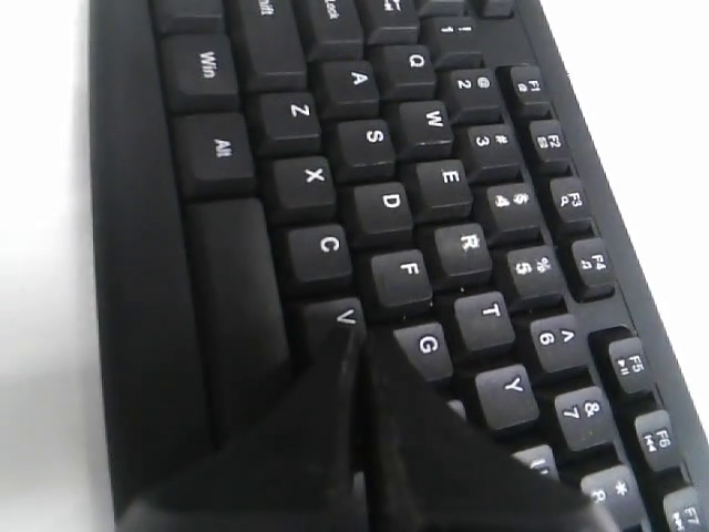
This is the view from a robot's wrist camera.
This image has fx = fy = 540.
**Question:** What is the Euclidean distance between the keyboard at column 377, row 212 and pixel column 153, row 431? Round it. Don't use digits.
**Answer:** seven centimetres

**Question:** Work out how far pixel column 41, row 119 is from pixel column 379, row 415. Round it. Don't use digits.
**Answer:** twelve centimetres

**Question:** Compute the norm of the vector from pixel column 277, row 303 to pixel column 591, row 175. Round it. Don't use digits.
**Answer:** eleven centimetres

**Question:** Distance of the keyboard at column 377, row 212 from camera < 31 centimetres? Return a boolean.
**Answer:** true

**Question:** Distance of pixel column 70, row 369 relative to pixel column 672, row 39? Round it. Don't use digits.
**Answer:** twenty-six centimetres

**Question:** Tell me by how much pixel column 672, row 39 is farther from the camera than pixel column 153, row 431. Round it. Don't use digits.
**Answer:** twelve centimetres

